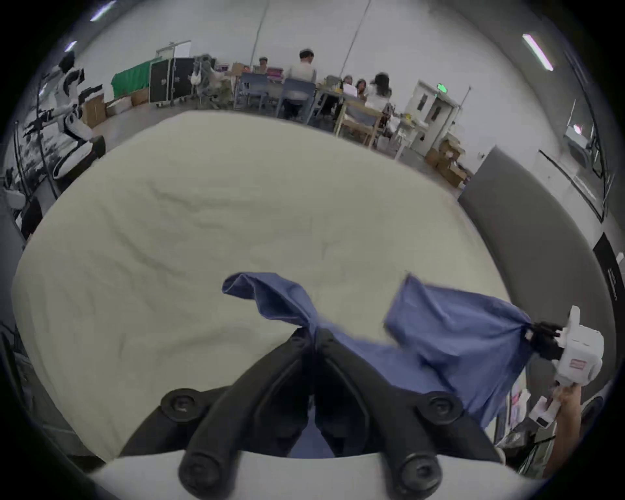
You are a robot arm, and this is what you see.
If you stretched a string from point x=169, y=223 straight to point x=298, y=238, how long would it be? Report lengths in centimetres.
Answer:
approx 27.3 cm
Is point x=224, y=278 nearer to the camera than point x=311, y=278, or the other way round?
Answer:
Point x=224, y=278 is in front.
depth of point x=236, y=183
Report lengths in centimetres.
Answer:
42.8 cm.
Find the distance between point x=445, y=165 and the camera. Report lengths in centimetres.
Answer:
Around 395.0 cm.
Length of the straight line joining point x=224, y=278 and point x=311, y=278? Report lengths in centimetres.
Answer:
I get 14.8 cm.
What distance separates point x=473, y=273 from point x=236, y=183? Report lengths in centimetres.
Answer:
~83.3 cm
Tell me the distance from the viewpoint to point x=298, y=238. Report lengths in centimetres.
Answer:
That's 37.2 cm.
